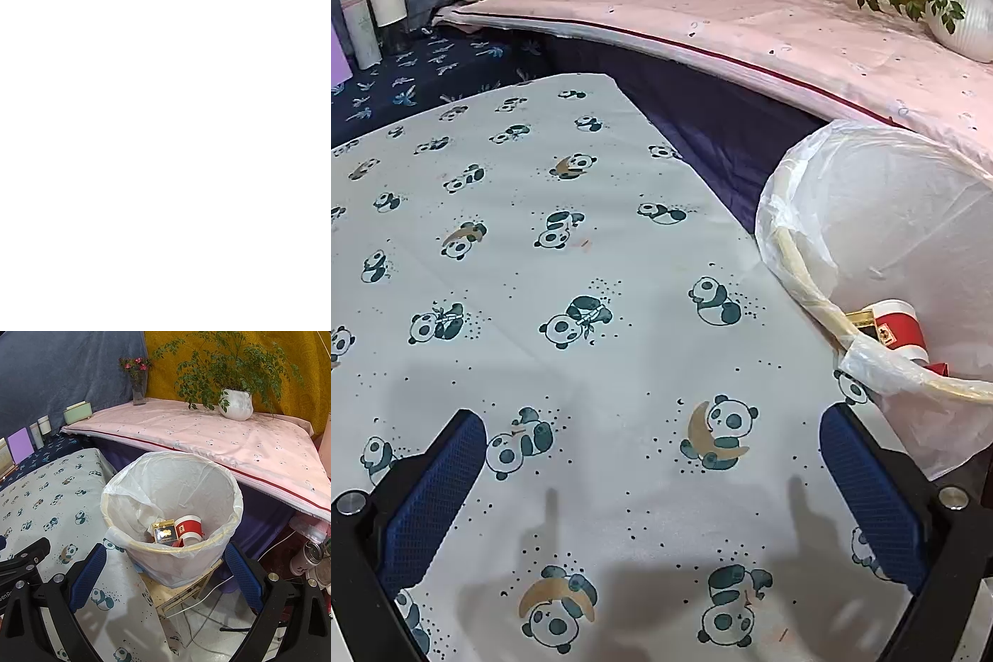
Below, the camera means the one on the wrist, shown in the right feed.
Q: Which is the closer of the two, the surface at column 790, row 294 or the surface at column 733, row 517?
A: The surface at column 733, row 517
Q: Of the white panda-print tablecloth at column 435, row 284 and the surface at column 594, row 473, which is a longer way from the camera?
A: The white panda-print tablecloth at column 435, row 284
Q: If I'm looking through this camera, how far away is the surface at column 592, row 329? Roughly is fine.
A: 0.22 metres
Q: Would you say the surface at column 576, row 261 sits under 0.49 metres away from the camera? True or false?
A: True
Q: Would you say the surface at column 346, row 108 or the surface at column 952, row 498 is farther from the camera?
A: The surface at column 346, row 108
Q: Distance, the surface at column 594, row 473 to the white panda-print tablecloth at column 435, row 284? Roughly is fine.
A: 0.15 metres
